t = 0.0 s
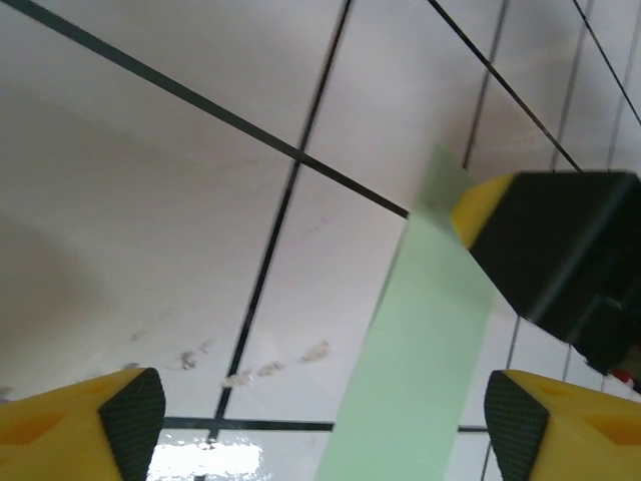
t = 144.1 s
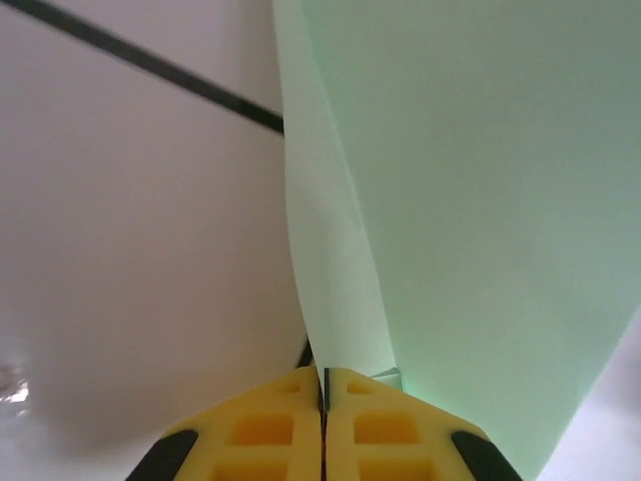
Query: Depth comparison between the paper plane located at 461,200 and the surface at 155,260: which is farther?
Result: The paper plane located at 461,200 is farther.
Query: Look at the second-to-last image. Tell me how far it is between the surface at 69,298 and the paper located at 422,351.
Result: It comes to 6 in.
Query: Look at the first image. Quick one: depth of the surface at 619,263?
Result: Roughly 5 in.
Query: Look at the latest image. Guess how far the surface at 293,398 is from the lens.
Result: Depth: 3 in.
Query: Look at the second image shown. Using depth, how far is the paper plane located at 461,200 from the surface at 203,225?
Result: They're about 3 in apart.
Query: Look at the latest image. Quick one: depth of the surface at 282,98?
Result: The surface at 282,98 sits about 4 in away.
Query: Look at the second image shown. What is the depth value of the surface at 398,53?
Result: Roughly 4 in.
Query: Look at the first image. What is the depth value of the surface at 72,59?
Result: 4 in.
